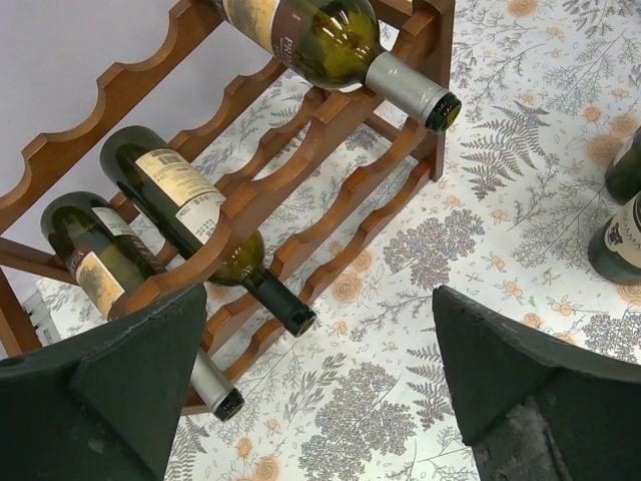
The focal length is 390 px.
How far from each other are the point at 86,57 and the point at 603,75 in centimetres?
66.0

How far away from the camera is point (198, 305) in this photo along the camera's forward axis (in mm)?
142

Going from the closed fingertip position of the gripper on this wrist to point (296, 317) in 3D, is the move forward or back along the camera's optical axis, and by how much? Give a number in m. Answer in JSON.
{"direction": "forward", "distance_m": 0.206}

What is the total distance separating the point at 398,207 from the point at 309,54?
25.6 cm

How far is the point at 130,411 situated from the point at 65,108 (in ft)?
1.727

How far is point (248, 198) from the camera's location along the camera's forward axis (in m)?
0.277

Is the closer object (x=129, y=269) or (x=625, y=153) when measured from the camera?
(x=129, y=269)

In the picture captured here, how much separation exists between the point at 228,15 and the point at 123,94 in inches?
5.20

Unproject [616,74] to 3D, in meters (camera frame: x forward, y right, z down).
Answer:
(0.511, 0.389, -0.224)

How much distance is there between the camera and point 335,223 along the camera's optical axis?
400mm

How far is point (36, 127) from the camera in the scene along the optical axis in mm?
480

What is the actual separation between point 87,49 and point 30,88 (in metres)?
0.079

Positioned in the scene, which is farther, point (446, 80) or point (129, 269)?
point (129, 269)

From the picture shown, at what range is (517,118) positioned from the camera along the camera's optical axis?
1.725ft

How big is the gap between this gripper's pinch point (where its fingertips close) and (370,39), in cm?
22.2

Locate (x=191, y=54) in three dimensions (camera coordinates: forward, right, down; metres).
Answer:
(0.549, -0.184, -0.268)

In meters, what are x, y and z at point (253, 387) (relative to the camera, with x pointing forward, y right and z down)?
(0.498, -0.087, 0.183)

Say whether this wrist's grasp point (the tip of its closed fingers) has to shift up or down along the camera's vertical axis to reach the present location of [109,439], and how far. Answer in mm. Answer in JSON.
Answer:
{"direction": "down", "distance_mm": 23}

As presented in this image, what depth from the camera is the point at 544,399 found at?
0.075 m

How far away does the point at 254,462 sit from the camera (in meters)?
0.469

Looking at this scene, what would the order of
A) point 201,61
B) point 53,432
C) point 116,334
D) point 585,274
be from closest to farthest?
1. point 53,432
2. point 116,334
3. point 585,274
4. point 201,61

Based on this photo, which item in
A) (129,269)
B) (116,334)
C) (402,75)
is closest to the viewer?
(116,334)

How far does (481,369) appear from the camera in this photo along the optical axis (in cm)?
10.5

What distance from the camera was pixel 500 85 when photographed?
1.799 ft

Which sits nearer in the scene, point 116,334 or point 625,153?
point 116,334

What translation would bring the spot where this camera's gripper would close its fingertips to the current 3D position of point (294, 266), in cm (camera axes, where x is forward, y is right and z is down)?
(24.8, -2.5, 0.3)

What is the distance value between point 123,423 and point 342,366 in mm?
411
